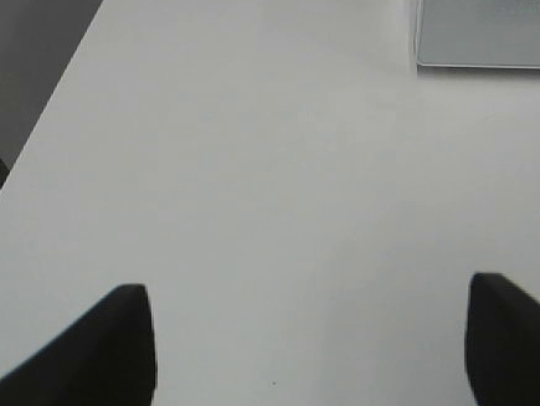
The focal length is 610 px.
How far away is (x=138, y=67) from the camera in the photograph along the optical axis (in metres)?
0.582

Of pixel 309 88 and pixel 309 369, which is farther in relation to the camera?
pixel 309 88

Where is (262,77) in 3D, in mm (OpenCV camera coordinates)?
(-7, -114, 553)

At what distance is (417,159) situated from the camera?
18.59 inches

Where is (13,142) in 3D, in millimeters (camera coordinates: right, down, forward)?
(-504, -121, 1253)

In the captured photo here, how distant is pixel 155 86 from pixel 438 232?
29.0cm

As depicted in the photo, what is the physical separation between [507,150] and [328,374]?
0.226 metres

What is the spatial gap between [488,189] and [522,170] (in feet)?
0.106

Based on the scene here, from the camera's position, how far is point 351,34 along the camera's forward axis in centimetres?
57.7

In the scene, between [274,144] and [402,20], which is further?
[402,20]

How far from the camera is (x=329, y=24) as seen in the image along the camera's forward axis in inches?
23.24

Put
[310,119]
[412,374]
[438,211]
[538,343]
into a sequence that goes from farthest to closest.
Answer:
[310,119]
[438,211]
[412,374]
[538,343]

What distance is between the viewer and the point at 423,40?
0.496 m

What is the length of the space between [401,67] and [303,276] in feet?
0.752

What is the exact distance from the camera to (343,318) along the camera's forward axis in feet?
1.306

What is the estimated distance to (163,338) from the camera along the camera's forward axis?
0.406m

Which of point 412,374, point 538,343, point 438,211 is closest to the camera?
point 538,343

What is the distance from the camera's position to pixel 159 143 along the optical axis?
1.694ft

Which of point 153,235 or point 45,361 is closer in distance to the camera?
point 45,361

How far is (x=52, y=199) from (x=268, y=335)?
0.694ft

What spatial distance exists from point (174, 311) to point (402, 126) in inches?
9.15

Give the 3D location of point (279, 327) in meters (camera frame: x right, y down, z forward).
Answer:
(0.007, 0.080, 0.400)

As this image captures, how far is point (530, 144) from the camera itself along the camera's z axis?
46.7 cm
